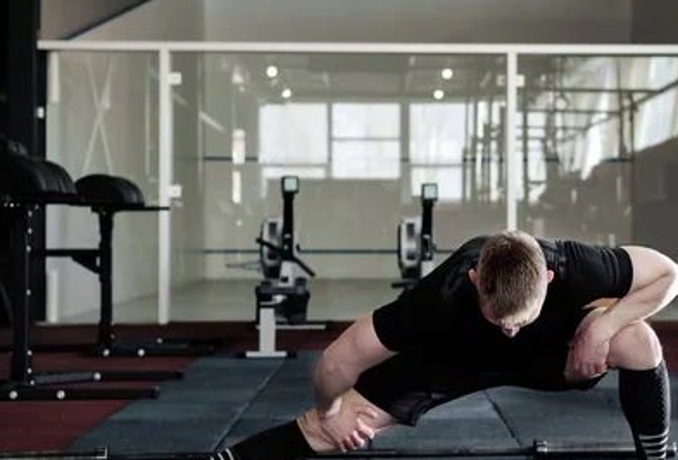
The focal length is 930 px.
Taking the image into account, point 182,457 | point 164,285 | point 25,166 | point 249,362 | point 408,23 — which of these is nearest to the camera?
point 182,457

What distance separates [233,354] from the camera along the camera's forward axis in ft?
18.8

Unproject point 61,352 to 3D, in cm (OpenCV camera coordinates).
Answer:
(-174, 77, 592)

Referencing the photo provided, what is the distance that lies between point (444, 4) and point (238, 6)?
8.39 ft

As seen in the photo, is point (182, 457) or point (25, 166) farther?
point (25, 166)

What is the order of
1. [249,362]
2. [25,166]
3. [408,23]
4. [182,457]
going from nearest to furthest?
[182,457], [25,166], [249,362], [408,23]

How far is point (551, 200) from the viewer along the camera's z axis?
7918mm

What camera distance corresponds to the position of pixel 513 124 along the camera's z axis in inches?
308

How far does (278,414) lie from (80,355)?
2.42 metres

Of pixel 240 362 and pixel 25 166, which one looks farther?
pixel 240 362

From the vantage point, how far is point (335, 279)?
26.5 ft

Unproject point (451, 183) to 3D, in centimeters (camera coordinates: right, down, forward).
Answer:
(98, -41, 809)

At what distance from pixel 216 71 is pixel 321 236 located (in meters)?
1.68

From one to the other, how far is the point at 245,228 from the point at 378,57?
73.9 inches

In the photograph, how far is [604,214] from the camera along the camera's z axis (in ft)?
26.4

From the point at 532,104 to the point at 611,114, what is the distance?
0.80m

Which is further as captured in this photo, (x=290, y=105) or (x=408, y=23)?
(x=408, y=23)

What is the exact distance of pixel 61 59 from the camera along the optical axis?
25.3 ft

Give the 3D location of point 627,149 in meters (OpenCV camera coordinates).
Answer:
(2.59, -0.73, 8.19)

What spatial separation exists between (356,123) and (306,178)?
26.3 inches

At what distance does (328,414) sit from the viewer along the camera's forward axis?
215cm

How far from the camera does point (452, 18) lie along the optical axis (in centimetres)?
1164

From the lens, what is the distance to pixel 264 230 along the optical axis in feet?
23.4
